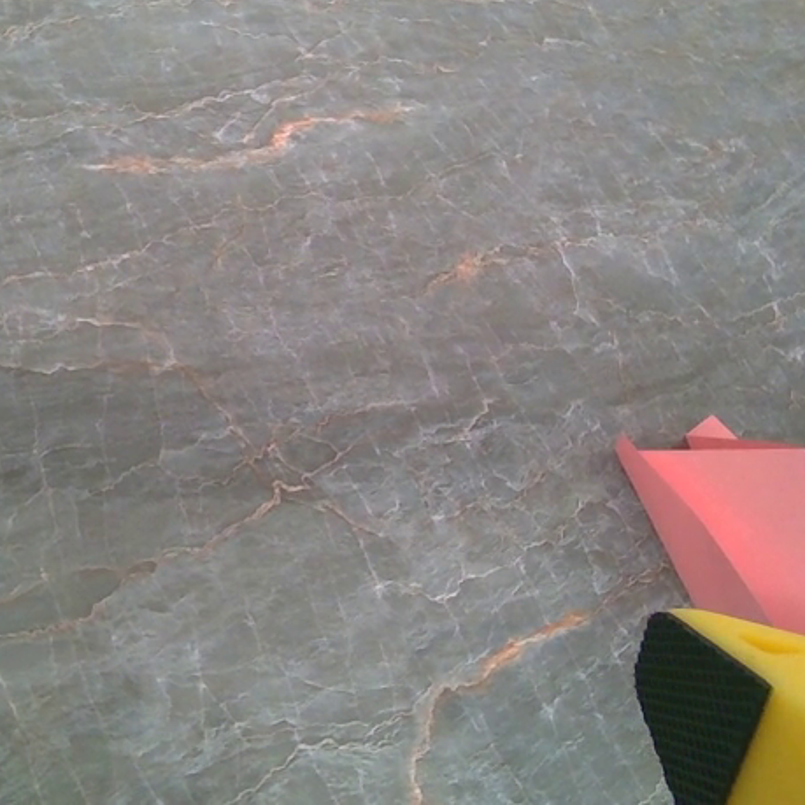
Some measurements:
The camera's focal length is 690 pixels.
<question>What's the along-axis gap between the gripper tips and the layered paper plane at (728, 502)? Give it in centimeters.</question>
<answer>about 18.1 cm</answer>
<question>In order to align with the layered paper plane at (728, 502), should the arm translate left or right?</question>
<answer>right</answer>
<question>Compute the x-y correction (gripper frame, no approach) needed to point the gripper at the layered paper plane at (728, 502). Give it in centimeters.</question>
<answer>18.3 cm to the right / 10.5 cm down</answer>
